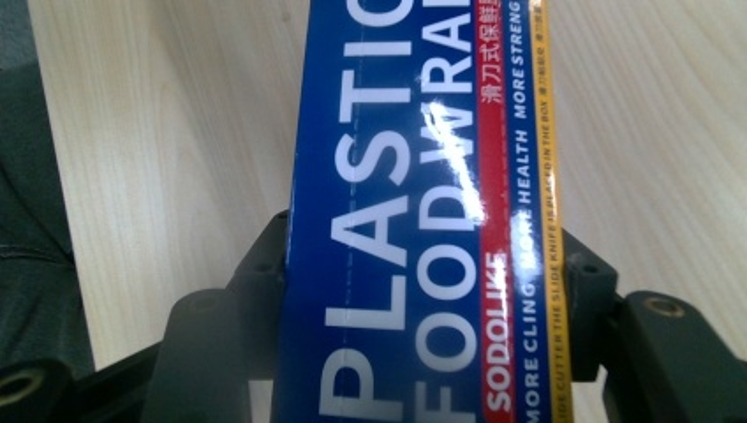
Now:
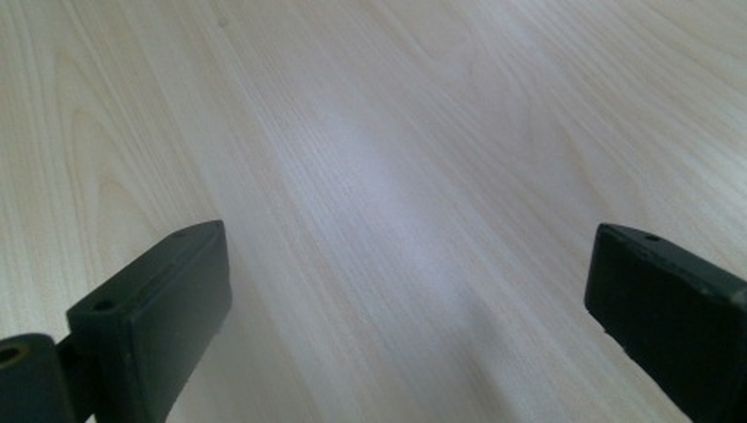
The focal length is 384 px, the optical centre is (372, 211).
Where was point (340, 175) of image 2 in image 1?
hidden
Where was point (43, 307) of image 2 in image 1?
[139, 243]
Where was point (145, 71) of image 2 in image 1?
[218, 58]
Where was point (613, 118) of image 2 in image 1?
[604, 172]
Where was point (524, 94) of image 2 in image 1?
hidden
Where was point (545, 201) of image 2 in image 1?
hidden
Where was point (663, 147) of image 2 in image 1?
[638, 206]
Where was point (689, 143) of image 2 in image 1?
[664, 207]
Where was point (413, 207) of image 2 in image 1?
hidden
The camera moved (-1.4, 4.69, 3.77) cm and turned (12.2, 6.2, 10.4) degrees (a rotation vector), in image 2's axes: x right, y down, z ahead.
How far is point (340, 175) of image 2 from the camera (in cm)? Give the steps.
Same point in image 1: hidden, so can't triangulate
Depth by eye ≈ 16.6 cm
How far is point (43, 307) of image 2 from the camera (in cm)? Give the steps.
Same point in image 1: (139, 243)
Lens distortion: small
Without the rotation = (139, 243) rotated by (-12.2, -6.2, -10.4) degrees = (81, 386)
Disparity in y = 386 - 307 = 79 px
Pixels from centre = 386 - 211 = 175 px
Depth = (focal length * move down - pixels from centre * move ahead) / disparity = (384 * 4.69 - 175 * 3.77) / 79 = (1800.96 - 659.75) / 79 = 1141.21 / 79 = 14.4 cm
